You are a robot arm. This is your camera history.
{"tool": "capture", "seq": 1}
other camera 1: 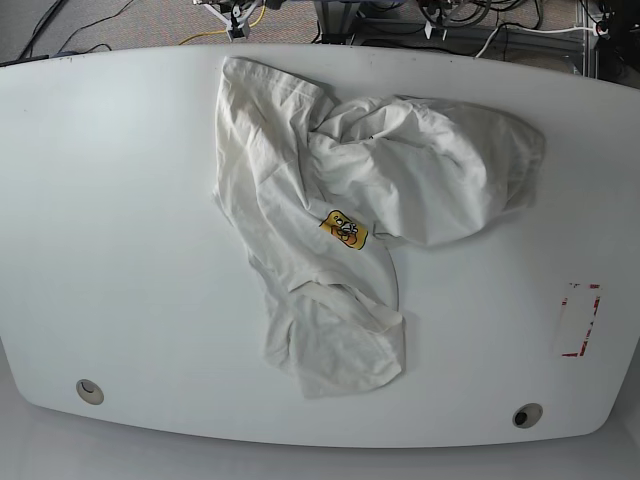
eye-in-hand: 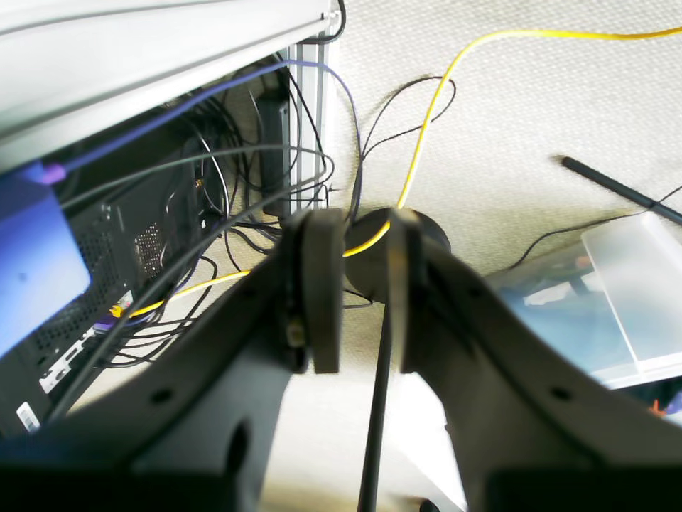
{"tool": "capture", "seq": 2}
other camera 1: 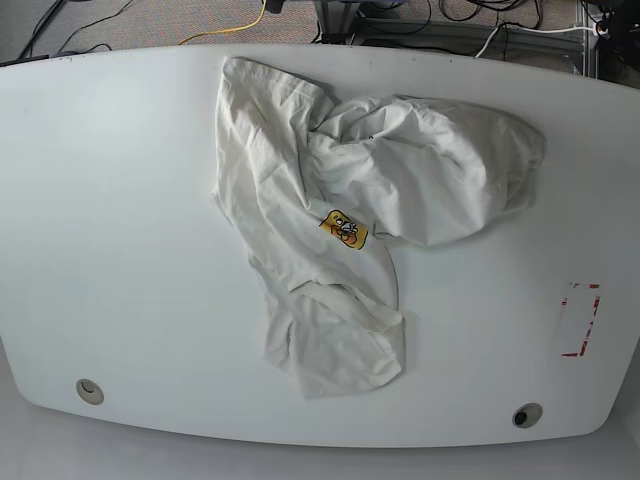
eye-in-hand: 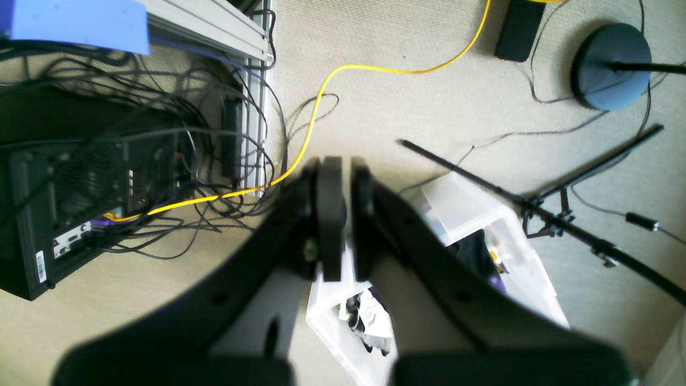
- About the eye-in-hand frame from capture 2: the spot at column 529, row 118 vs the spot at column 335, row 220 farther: the spot at column 529, row 118
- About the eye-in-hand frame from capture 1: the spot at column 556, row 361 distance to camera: 6.3 cm
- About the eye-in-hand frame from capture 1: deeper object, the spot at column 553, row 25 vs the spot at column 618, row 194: the spot at column 618, row 194
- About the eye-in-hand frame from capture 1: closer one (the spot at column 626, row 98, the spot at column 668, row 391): the spot at column 626, row 98
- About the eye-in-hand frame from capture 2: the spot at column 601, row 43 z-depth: 73.0 cm
